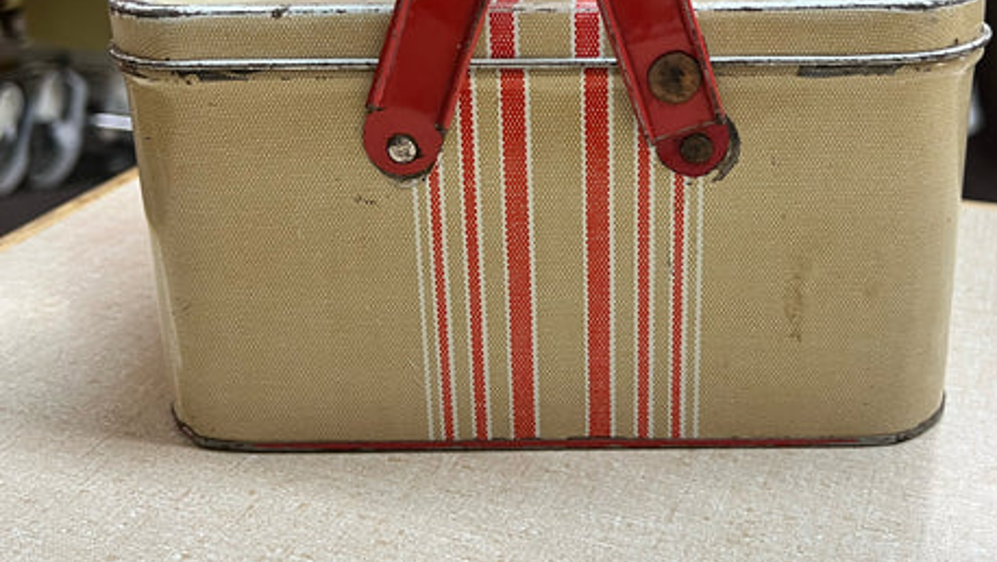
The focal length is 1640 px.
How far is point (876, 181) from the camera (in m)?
0.63
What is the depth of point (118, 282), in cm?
84.0
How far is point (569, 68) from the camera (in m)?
0.62
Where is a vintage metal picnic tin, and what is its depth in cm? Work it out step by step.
Pixel: (556, 192)
Edge pixels: (144, 199), (954, 192)
Size in pixels = sqrt((954 - 144)**2 + (199 - 192)**2) = 810 px
Actual size ~ 31.9 cm
Depth = focal length * actual size / size in pixels = 1640 * 31.9 / 810 = 64.6 cm
